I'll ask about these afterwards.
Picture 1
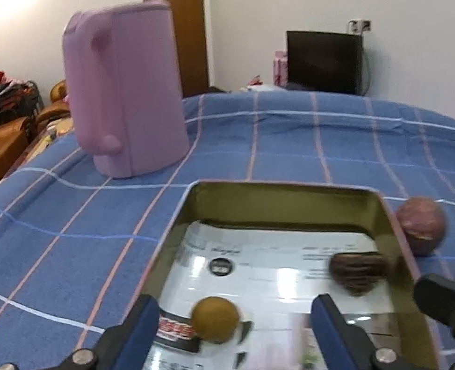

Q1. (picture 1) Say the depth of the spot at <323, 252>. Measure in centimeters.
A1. 20.8

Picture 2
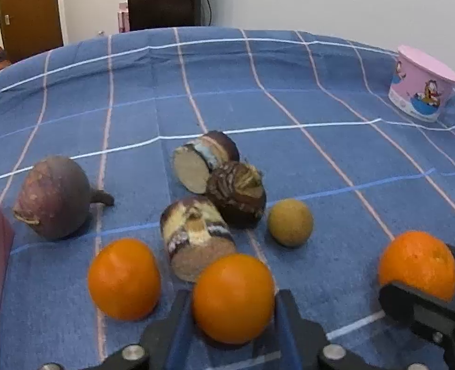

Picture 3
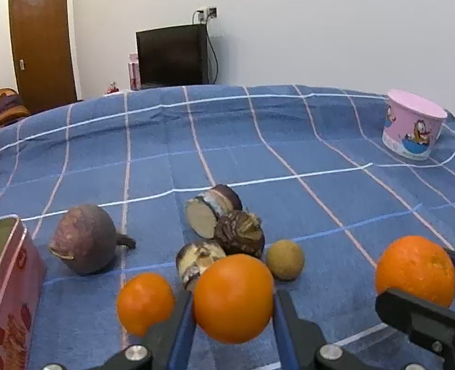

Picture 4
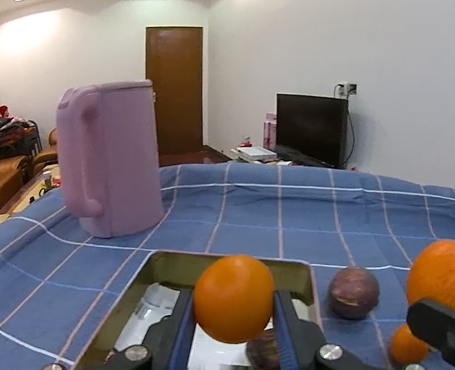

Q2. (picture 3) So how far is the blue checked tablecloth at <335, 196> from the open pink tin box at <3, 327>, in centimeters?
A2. 28.9

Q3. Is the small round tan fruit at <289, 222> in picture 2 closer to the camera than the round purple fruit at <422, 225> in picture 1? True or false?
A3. true

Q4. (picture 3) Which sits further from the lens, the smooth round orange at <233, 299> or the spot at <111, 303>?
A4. spot at <111, 303>

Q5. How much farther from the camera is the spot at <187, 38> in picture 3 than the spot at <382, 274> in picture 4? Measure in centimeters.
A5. 124.6

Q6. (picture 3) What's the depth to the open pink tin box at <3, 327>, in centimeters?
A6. 10.7

